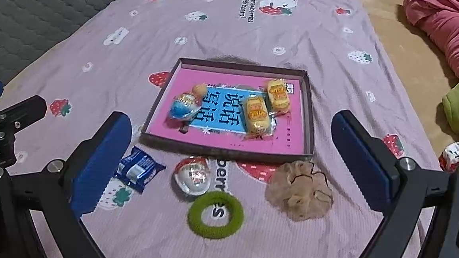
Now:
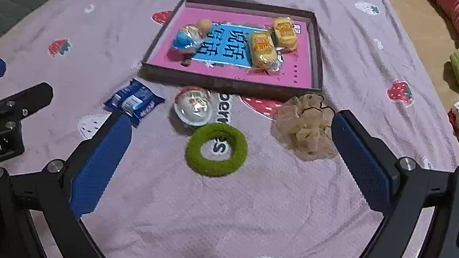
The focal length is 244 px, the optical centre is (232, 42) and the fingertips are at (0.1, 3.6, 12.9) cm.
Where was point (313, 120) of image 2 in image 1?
[303, 188]
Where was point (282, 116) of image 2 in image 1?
[276, 184]
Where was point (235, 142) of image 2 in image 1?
[232, 208]
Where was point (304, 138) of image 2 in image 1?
[296, 203]
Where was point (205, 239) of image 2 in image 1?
out of view
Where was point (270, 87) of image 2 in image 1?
[264, 154]
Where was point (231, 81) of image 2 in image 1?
[228, 150]
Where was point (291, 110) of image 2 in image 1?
[283, 178]
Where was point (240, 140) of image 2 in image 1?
[237, 206]
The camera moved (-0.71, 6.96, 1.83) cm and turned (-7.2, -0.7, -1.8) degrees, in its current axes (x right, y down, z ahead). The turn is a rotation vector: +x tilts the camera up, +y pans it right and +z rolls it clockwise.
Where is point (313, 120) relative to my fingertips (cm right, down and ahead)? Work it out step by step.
Match in image 1: (303, 188)
Lens distortion: too large to triangulate
Depth by eye ≈ 29.7 cm
Right of the camera ≈ 10.5 cm
Down from the camera ≈ 10.2 cm
From the fingertips = (right, down, depth) − fingertips = (10.5, 10.2, 29.7) − (0.1, 3.6, 12.9) = (10.4, 6.6, 16.8) cm
Would closing now pinch that exact spot? no
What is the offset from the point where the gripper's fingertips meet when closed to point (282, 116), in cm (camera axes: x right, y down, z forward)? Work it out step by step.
Match in image 1: (276, 184)
Lens distortion: too large to triangulate
Depth by eye ≈ 32.2 cm
Right of the camera ≈ 6.9 cm
Down from the camera ≈ 10.3 cm
From the fingertips = (right, down, depth) − fingertips = (6.9, 10.3, 32.2) − (0.1, 3.6, 12.9) = (6.8, 6.7, 19.3) cm
Would closing now pinch that exact spot? no
